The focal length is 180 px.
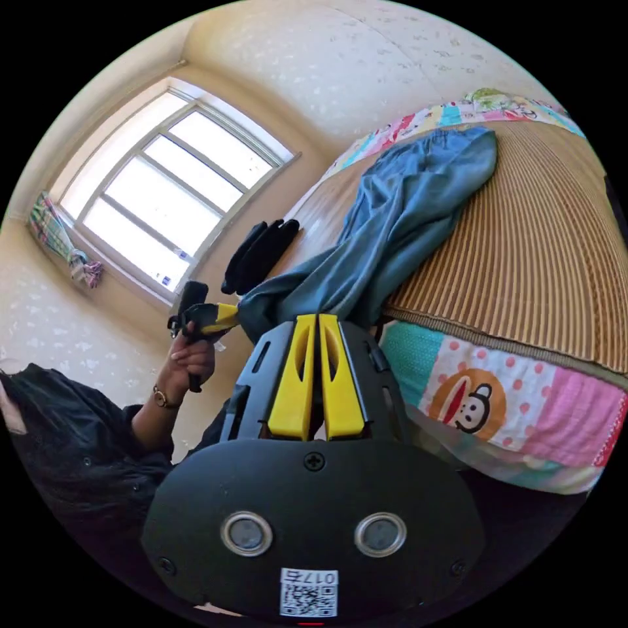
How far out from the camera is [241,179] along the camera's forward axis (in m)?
1.337

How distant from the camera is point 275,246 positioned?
0.645 metres

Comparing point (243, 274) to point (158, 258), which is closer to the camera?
point (243, 274)

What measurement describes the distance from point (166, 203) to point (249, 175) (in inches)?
31.82

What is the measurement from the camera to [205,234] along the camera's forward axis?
1320 mm

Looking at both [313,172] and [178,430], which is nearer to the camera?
[178,430]

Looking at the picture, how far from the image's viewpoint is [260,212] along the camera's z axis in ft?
4.444

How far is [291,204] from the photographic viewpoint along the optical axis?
4.711 ft

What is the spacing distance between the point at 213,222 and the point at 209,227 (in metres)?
0.054

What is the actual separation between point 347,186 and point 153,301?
152.0 cm

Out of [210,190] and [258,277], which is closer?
[258,277]

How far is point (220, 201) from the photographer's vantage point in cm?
130.2

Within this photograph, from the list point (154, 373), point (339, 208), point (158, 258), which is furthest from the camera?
point (158, 258)

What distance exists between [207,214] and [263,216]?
514 millimetres

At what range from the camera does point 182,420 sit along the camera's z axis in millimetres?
734

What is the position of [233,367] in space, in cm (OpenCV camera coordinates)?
(-76.2, 45.2, 162.0)

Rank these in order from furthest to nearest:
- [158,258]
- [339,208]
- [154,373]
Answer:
[158,258]
[154,373]
[339,208]

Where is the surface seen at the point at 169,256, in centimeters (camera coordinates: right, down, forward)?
(-119.0, -52.7, 118.4)

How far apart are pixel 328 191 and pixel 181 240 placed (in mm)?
1279

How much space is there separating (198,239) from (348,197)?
1.375 metres

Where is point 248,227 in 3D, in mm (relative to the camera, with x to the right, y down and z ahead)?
(-538, -769, 1354)

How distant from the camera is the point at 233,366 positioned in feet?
5.316

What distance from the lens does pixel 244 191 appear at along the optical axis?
4.472ft
